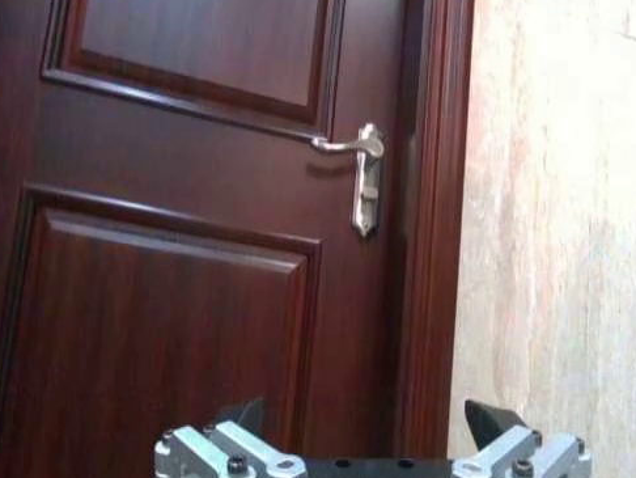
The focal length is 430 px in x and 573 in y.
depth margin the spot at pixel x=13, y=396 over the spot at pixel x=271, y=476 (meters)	0.484
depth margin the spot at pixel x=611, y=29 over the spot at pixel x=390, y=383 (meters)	0.097
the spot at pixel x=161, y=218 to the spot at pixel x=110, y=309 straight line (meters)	0.126
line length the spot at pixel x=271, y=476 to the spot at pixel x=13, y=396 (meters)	0.647
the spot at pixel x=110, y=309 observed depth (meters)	0.644
